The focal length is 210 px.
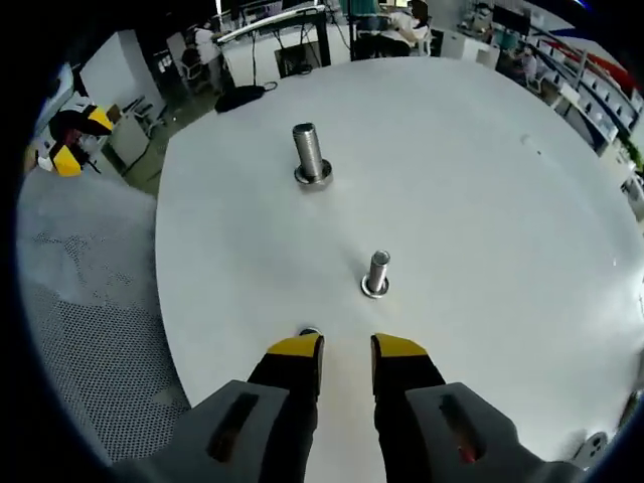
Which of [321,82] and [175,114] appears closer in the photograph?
[321,82]

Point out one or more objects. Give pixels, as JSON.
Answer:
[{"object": "small metal washer", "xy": [308, 331]}, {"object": "short threaded steel stud", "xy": [376, 274]}]

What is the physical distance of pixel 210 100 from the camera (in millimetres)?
2357

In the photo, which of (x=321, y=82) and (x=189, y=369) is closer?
(x=189, y=369)

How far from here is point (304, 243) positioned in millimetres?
175

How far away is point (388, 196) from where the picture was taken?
0.191 m

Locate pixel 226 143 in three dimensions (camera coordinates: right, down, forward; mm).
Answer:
(-168, -149, 267)

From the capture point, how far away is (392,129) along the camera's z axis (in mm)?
242

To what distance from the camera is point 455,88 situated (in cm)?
32.7

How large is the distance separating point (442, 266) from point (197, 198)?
0.896 ft

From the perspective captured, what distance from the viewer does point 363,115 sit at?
0.263 metres

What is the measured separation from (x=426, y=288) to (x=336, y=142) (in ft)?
0.619

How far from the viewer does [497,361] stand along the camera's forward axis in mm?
112

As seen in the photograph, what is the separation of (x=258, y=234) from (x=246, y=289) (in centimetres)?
5.1

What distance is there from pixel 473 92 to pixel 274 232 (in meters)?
0.521

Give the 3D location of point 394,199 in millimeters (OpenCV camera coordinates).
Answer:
(52, -38, 188)

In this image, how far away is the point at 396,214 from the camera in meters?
0.181

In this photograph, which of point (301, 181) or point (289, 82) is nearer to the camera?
point (301, 181)
